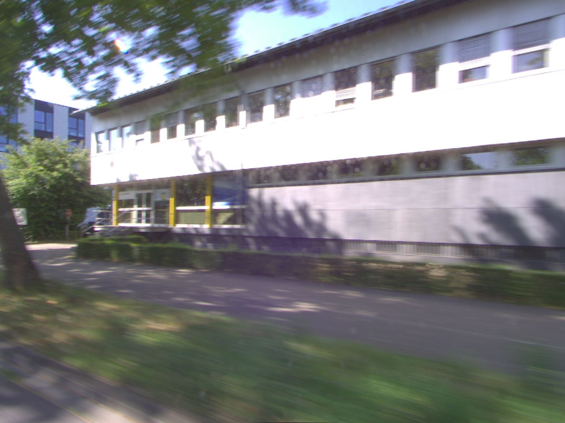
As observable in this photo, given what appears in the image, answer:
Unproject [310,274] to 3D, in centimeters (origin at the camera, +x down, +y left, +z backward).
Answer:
(158, -75, -903)

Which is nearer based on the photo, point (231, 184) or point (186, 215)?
point (231, 184)

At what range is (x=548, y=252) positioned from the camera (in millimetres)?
10179

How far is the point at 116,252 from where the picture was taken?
1391 cm

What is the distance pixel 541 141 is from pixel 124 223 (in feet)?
74.3

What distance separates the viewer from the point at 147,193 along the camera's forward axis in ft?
80.3

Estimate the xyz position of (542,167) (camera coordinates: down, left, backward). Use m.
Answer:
(-1.29, -7.86, -10.27)

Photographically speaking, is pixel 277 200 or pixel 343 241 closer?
pixel 343 241

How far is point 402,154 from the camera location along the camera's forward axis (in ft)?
40.8

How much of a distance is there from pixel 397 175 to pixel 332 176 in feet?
11.4

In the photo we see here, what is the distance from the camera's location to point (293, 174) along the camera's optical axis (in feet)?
53.2

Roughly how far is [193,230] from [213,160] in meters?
4.05

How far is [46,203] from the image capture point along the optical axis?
1079 inches

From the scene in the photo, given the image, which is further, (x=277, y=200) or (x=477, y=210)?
(x=277, y=200)

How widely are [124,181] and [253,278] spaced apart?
16.5 meters

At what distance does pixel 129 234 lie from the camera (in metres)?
18.3

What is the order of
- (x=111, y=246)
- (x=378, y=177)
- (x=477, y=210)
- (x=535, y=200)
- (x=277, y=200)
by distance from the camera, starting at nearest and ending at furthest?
1. (x=535, y=200)
2. (x=477, y=210)
3. (x=378, y=177)
4. (x=111, y=246)
5. (x=277, y=200)

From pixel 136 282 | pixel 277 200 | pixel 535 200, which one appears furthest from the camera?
pixel 277 200

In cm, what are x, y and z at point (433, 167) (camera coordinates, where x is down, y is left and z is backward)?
(-184, -654, -1488)

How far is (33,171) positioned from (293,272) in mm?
25821

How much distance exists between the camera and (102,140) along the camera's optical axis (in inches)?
968

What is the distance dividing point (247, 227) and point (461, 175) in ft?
31.6

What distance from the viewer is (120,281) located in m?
8.89
